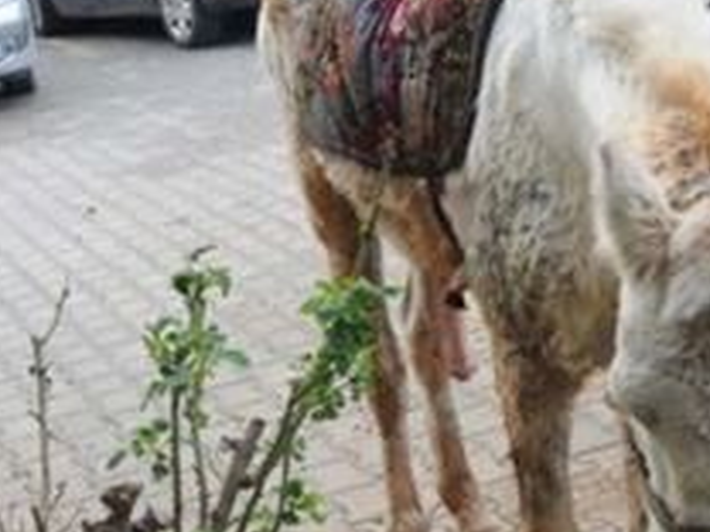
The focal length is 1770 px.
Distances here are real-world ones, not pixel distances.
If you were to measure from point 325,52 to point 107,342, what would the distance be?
142 inches

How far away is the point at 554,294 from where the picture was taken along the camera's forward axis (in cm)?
365

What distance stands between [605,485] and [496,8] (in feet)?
6.59

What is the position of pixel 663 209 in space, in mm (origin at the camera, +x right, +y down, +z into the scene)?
(486, -91, 2784)

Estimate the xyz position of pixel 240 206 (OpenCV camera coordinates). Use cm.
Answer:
(-65, -34, 1066)

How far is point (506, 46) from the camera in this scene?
156 inches

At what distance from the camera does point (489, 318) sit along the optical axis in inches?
156

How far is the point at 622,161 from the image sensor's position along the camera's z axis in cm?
282

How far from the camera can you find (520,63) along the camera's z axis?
387 centimetres

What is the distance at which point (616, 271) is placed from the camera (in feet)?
9.87

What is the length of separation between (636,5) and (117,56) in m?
14.8

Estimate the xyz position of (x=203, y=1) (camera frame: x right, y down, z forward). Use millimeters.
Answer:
(-1354, -2424, 16973)

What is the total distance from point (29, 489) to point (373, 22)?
253 centimetres

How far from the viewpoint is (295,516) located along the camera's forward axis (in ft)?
9.07

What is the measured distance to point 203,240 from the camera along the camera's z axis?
997 cm

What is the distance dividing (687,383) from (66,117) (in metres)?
12.7

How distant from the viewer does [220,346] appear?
2.59 m
